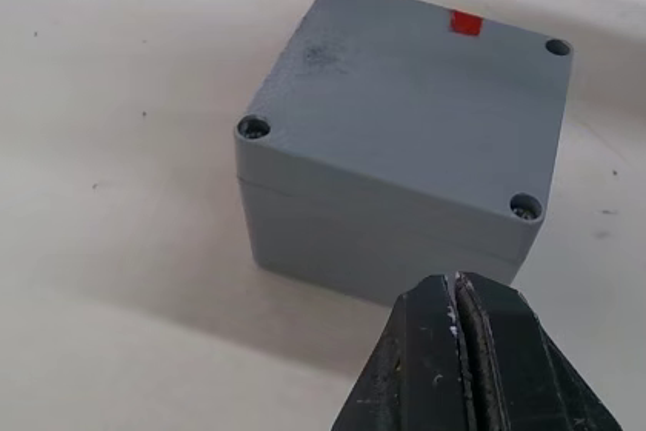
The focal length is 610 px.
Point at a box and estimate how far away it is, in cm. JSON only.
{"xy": [380, 239], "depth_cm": 15.6}
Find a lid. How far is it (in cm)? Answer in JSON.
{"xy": [409, 100], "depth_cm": 15.7}
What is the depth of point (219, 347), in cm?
17.4
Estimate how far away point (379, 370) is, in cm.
7.4
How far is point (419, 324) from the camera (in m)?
0.077
